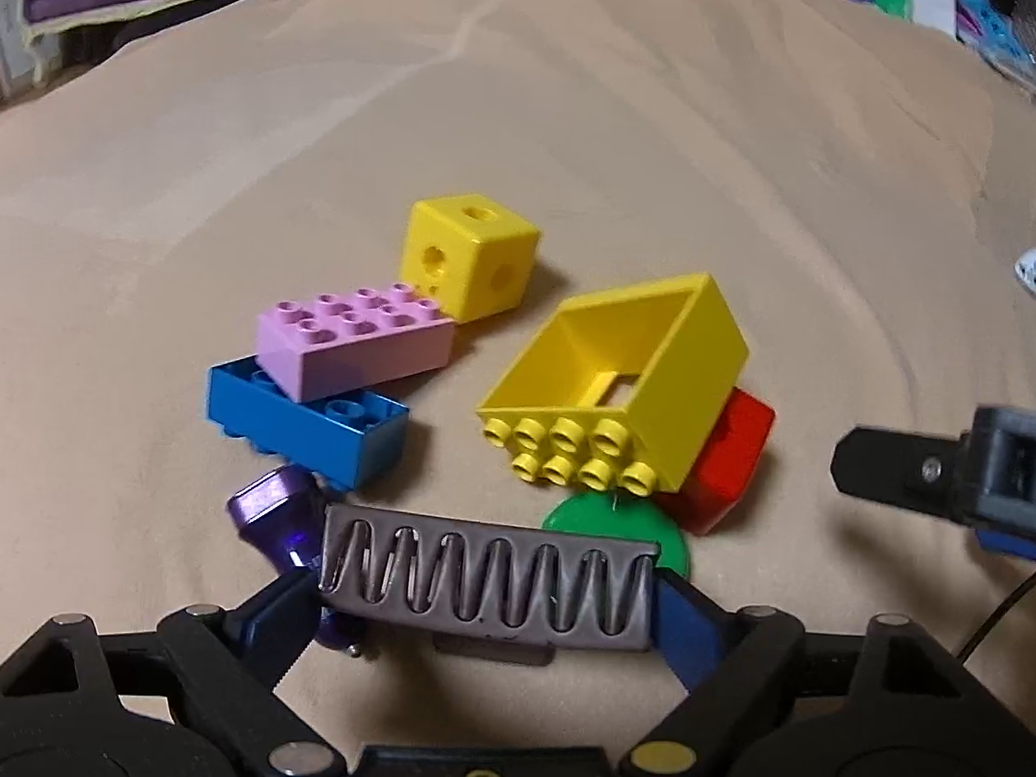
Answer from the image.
- Is the yellow brick at 468,253 less than 9.3 centimetres wide from edge to edge?
A. Yes B. No
- A.
- Image question: is the yellow brick at 468,253 up or down from the blue brick at 349,438?
A. down B. up
- B.
- Should the blue brick at 349,438 go left or right if it is to be horizontally centred in this photo?
A. left B. right
- B.
